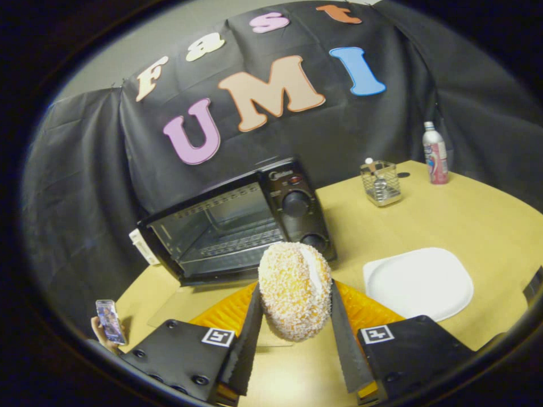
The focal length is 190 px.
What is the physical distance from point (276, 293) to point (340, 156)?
2.256 ft

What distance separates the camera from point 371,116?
58.0cm

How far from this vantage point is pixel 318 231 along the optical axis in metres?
0.26

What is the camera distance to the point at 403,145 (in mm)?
598

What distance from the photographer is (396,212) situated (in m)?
0.36

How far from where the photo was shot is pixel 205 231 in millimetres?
477

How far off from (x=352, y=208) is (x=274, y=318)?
16.74 inches

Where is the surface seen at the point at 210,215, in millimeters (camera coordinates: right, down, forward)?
(-179, 39, 525)

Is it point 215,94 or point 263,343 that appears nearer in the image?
point 263,343

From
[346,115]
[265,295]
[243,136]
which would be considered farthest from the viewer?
[243,136]

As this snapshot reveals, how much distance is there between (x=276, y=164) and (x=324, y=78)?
62.0 cm

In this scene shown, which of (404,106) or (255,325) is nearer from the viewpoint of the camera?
(255,325)

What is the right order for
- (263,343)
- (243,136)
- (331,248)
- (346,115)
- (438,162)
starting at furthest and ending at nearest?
(243,136) > (346,115) > (438,162) > (331,248) > (263,343)

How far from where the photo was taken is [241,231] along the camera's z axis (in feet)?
1.62

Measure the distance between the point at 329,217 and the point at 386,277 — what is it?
0.28 meters

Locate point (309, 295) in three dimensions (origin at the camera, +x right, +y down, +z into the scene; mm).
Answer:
(23, 70, 106)

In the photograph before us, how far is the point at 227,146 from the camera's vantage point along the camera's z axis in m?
0.74

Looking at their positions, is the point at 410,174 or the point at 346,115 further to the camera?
the point at 346,115

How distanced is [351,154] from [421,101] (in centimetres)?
48.5

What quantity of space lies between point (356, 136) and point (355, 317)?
2.386 ft

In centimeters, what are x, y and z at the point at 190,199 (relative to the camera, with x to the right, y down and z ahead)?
(-12.8, -0.8, 27.3)

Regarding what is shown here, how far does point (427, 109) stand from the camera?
505 millimetres

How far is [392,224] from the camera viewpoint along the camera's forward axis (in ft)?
1.07
